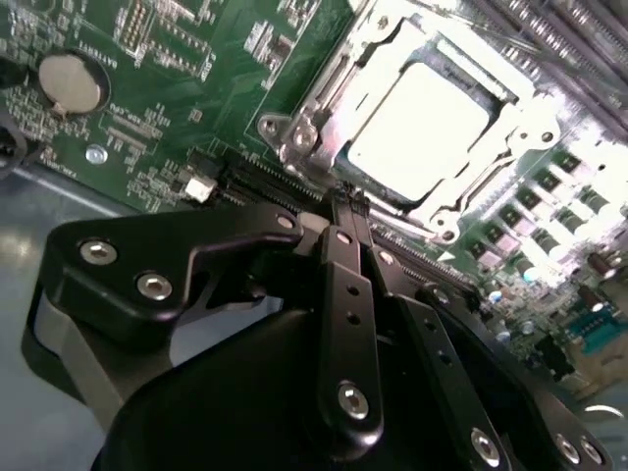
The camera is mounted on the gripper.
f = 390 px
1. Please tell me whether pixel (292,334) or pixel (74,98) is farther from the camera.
Pixel (74,98)
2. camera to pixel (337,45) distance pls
131 millimeters
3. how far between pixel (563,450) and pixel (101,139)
170 millimeters
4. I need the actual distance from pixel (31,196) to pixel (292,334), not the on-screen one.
124 millimeters
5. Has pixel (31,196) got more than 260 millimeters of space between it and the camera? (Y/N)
N
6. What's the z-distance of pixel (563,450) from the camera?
76 millimeters
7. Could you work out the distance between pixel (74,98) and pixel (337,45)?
94 millimeters
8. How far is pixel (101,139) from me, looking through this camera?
149 millimeters
